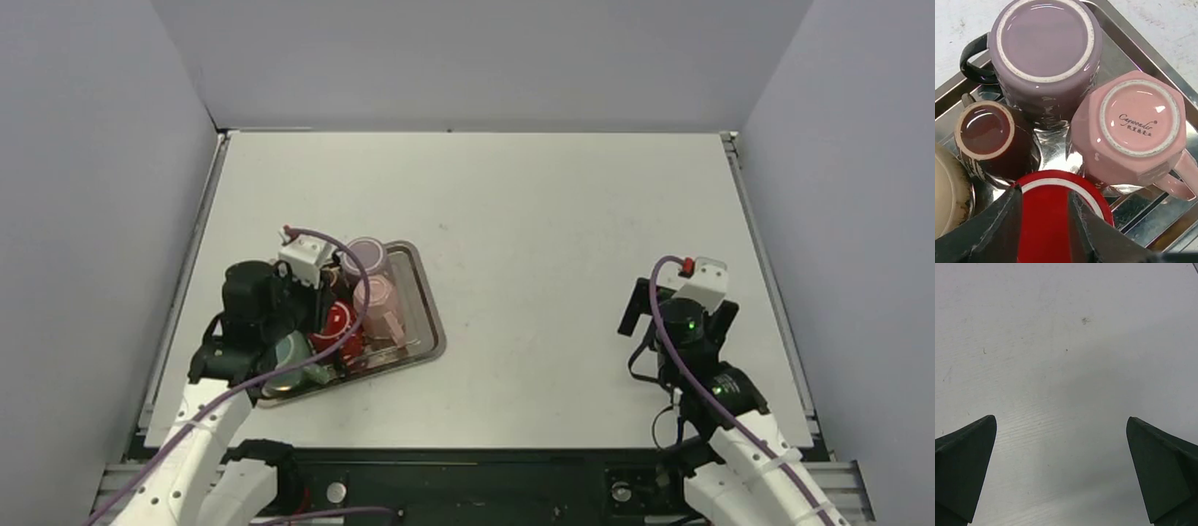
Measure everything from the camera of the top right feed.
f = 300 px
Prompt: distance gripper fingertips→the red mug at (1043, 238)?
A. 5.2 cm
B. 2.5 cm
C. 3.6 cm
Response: A

